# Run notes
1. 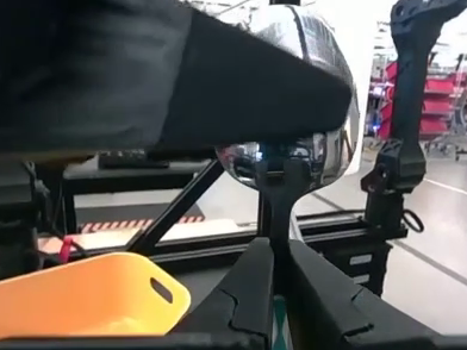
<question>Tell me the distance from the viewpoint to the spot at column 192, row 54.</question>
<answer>8.0 cm</answer>
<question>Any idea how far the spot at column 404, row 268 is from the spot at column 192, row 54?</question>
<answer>249.6 cm</answer>
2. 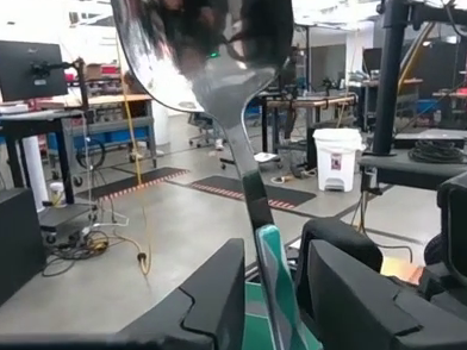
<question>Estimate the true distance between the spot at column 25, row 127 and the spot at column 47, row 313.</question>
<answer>158.4 cm</answer>
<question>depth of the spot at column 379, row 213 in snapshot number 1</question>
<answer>68.5 cm</answer>
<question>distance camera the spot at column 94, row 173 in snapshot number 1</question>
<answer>86.0 cm</answer>
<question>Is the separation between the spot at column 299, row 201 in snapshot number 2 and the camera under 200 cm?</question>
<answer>No</answer>
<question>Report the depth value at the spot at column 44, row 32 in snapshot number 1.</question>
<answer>7.8 cm</answer>
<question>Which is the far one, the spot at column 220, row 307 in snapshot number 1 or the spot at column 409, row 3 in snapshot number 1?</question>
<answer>The spot at column 409, row 3 in snapshot number 1</answer>
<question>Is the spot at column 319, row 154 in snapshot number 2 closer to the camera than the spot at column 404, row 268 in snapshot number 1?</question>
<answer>No</answer>
